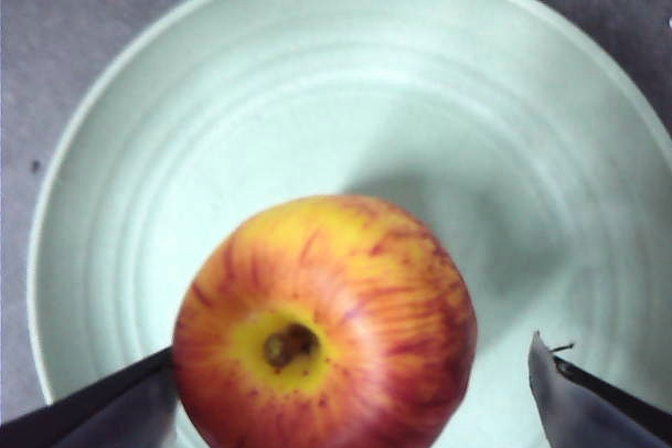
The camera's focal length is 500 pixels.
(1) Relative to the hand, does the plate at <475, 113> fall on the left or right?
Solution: right
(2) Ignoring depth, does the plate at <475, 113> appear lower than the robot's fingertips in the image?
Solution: no
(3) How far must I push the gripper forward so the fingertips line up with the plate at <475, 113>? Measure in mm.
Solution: 43
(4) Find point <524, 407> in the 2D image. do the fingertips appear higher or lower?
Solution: higher
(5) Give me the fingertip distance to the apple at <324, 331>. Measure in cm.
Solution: 4.0
